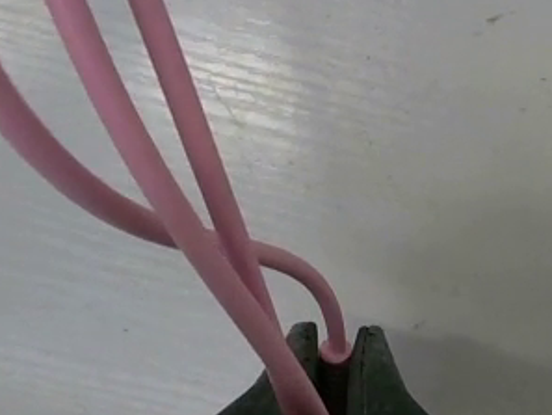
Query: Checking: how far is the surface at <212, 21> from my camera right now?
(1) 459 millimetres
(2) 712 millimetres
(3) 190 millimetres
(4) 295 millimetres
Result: (3) 190 millimetres
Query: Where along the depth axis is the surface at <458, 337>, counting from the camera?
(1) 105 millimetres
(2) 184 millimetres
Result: (2) 184 millimetres
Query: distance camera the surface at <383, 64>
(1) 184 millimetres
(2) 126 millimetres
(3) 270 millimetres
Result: (1) 184 millimetres
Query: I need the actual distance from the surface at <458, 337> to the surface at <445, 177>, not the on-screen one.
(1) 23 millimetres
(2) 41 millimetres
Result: (2) 41 millimetres
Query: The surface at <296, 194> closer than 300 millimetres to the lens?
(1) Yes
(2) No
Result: (1) Yes
